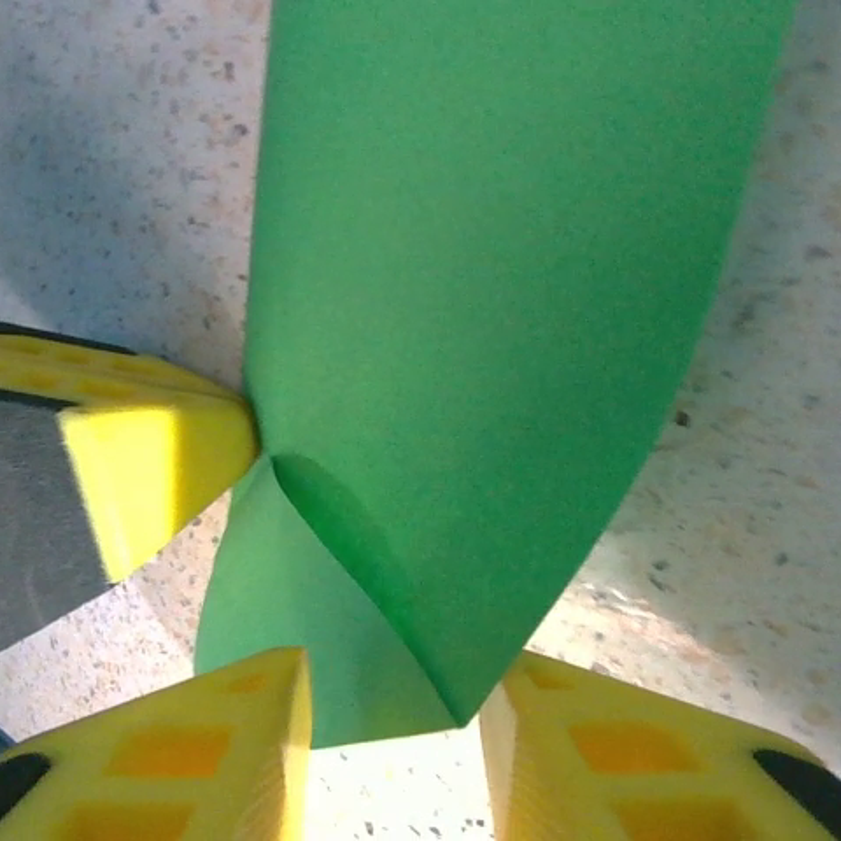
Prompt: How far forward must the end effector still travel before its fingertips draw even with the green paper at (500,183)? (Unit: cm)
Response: The approach-axis offset between the TCP and the green paper at (500,183) is 3.4 centimetres.

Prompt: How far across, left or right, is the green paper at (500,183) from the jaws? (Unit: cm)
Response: Measured left/right from the fingertips, the green paper at (500,183) sits 1.5 centimetres to the right.

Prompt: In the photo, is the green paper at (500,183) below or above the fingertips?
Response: The green paper at (500,183) appears above the fingertips in the photo.

